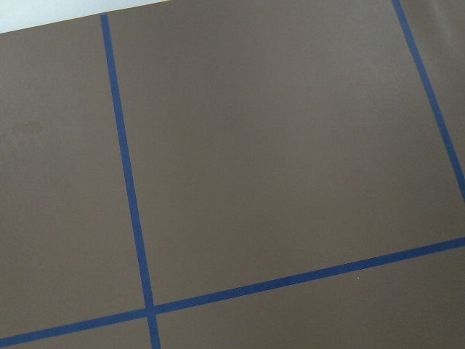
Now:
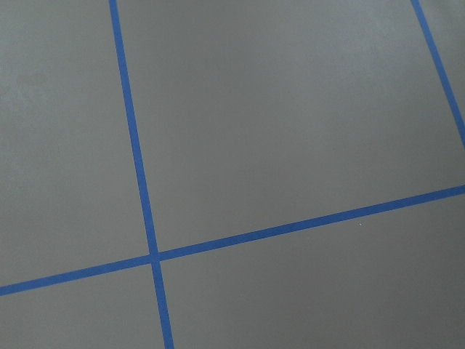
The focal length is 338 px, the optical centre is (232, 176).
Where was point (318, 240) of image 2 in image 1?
[316, 294]
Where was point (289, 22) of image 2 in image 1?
[286, 67]
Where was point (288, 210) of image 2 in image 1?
[285, 263]
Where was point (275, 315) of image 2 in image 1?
out of view
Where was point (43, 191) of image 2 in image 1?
[39, 242]
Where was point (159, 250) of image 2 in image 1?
[155, 303]
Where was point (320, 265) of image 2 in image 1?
[318, 320]
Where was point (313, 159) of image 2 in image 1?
[311, 210]
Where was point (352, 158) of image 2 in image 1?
[350, 209]
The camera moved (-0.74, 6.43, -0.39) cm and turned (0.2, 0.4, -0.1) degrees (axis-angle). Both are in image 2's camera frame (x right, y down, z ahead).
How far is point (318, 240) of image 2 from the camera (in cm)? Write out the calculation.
Match in image 1: (316, 294)
Lens distortion: small
Without the rotation = (316, 294) rotated by (-0.2, -0.4, 0.1) degrees = (313, 295)
Disparity in y = 295 − 240 = 55 px
Pixels from centre = 295 − 176 = 119 px
Depth = (focal length × move down − pixels from centre × move ahead) / disparity = (338 × 6.43 − 119 × (-0.39)) / 55 = (2173.34 − (-46.41)) / 55 = 2219.75 / 55 = 40.4 cm
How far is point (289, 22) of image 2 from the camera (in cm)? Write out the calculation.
Match in image 1: (286, 67)
Lens distortion: small
Without the rotation = (286, 67) rotated by (-0.2, -0.4, 0.1) degrees = (284, 69)
Disparity in y = 69 − 22 = 47 px
Pixels from centre = 69 − 176 = -107 px
Depth = (focal length × move down − pixels from centre × move ahead) / disparity = (338 × 6.43 − (-107) × (-0.39)) / 47 = (2173.34 − 41.73) / 47 = 2131.61 / 47 = 45.4 cm
